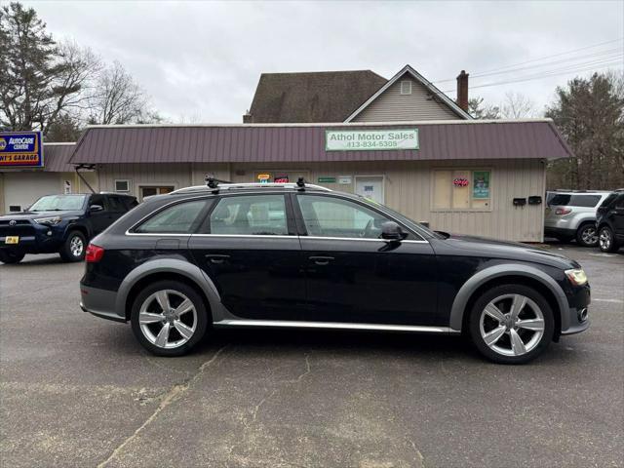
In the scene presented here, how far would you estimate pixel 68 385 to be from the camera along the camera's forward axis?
3.77 metres

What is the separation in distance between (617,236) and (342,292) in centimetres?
1153

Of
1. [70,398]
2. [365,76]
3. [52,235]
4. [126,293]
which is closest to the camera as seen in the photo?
[70,398]

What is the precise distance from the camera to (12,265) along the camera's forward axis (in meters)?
10.9

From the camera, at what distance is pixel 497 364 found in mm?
4203

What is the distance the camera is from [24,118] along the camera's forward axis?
34.3 metres

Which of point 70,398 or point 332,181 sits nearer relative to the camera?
point 70,398

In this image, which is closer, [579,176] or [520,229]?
[520,229]

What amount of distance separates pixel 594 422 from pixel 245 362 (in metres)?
2.77

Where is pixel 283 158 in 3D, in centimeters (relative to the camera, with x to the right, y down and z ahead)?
(-92, -242, 1485)

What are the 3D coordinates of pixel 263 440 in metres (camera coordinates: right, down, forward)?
(-0.30, 1.30, 2.92)

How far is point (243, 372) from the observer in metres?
4.02

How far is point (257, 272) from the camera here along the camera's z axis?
14.0 feet

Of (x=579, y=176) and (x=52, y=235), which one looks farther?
(x=579, y=176)

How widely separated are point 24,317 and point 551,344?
627 centimetres

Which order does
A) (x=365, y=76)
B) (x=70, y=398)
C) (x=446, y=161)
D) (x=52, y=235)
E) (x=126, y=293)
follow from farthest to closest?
1. (x=365, y=76)
2. (x=446, y=161)
3. (x=52, y=235)
4. (x=126, y=293)
5. (x=70, y=398)

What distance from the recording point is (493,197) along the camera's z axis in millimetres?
15188

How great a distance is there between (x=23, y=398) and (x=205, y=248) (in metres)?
1.82

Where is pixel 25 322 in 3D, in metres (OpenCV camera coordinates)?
(-3.52, 1.08, 5.70)

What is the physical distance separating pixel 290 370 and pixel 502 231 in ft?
42.6

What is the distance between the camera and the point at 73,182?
811 inches

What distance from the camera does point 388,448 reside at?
9.29 feet

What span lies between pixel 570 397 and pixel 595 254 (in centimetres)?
1100
